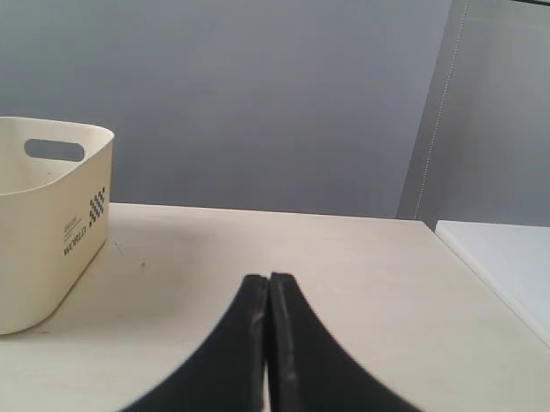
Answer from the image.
Q: Is the spot at (x=390, y=171) further back in the scene than the bin near (x=40, y=220)? (Y/N)
A: Y
Q: Is the spot at (x=136, y=354) further back in the scene than the spot at (x=262, y=181)? (Y/N)
A: N
Q: Is the spot at (x=429, y=374) further back in the scene than the spot at (x=489, y=109)? (Y/N)
A: N
Q: Is the spot at (x=179, y=56) further back in the scene than the spot at (x=139, y=282)? (Y/N)
A: Y
Q: Could you tell me how far apart the spot at (x=262, y=181) and the bin near (x=40, y=220) really are?
A: 67.4 centimetres
